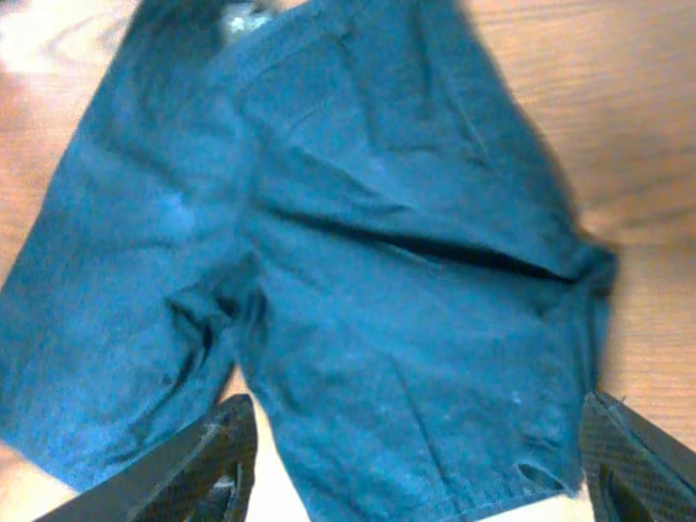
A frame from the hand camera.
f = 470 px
* **the navy cloth at (300,226) sideways correction (centimeters; positive means right):** -10
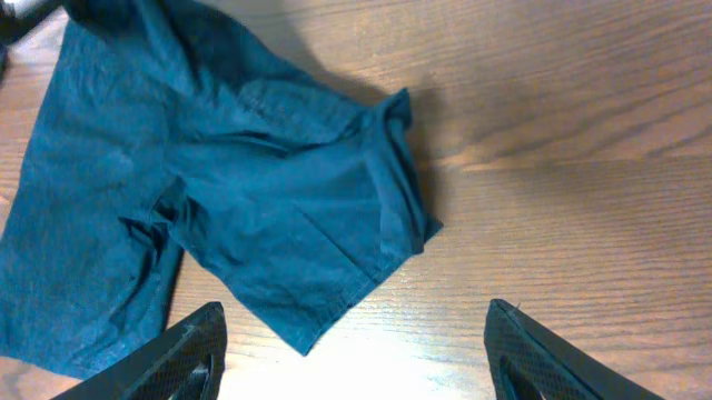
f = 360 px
* **the navy cloth at (204,155) sideways correction (centimeters; positive means right):** -15
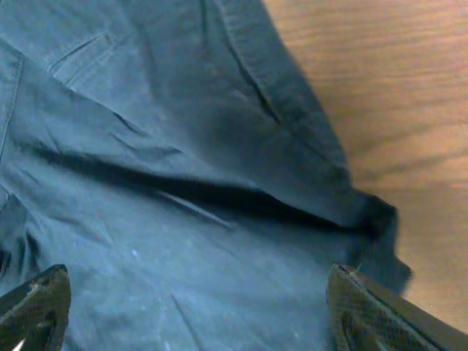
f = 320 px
* **the navy cloth at (113,146) sideways correction (centimeters; use signs: + is right):** -7
